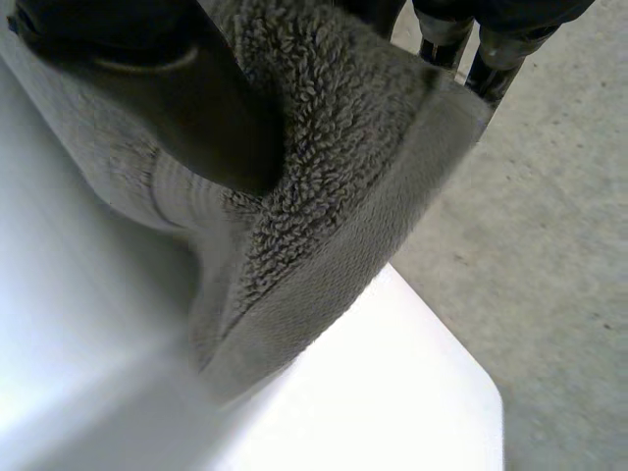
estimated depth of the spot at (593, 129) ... 23 in
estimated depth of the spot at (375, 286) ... 26 in
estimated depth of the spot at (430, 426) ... 19 in
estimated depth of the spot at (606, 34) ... 22 in
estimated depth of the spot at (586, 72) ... 23 in
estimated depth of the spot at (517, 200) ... 26 in
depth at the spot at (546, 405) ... 27 in
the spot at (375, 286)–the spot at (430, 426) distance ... 9 in
